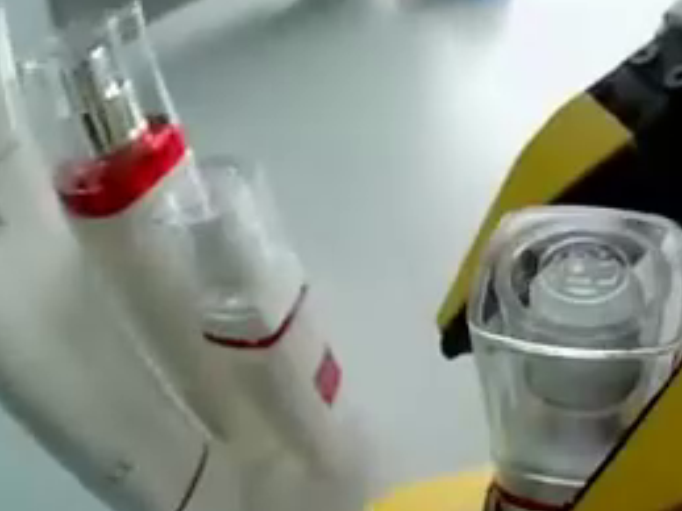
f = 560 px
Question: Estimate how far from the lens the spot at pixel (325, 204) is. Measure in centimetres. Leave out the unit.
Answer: 35.3

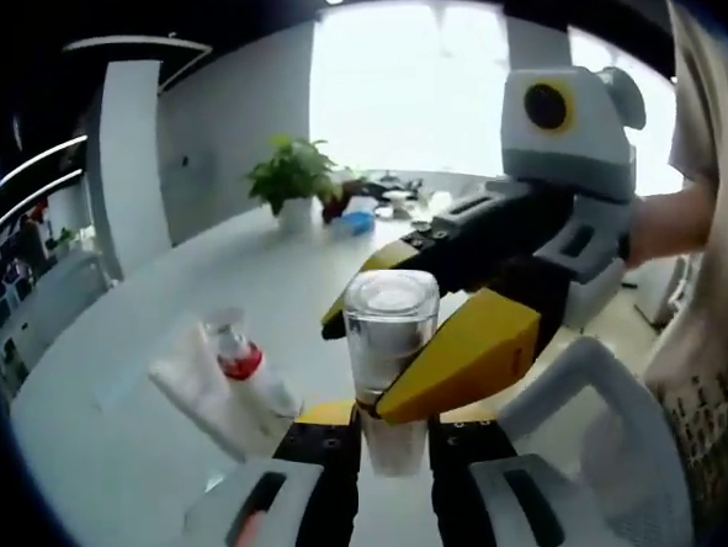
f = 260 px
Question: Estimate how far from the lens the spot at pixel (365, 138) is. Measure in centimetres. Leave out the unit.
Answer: 202.1

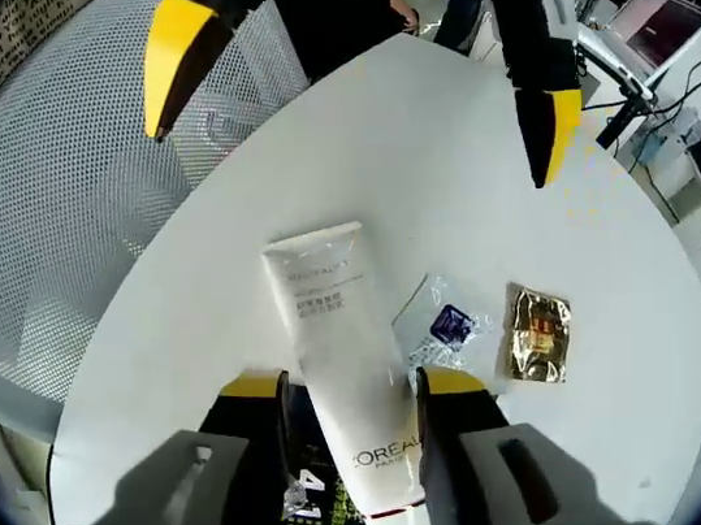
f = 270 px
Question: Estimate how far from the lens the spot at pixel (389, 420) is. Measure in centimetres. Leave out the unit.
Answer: 10.4

